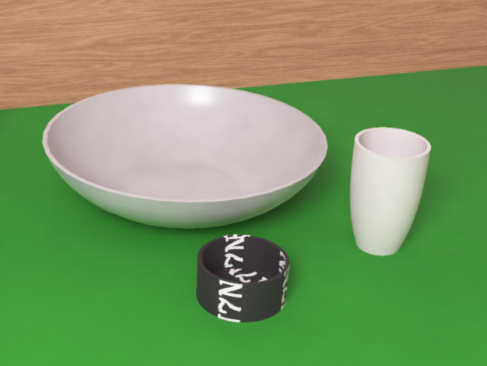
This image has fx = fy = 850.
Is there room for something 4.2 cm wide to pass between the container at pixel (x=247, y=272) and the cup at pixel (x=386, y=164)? Yes
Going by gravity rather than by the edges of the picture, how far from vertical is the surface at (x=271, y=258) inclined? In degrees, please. 0°
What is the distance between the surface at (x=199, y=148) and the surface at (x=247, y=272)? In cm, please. 16.6 cm
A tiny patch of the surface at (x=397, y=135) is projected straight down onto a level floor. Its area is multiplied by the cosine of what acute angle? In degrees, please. 90°
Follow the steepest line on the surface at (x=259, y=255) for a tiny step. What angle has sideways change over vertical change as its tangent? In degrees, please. 0°
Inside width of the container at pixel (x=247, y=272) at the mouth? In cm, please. 4.8 cm
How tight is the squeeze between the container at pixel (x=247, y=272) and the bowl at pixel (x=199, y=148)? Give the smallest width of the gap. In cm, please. 1.4 cm
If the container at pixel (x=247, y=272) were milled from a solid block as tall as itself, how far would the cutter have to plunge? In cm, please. 2.3 cm
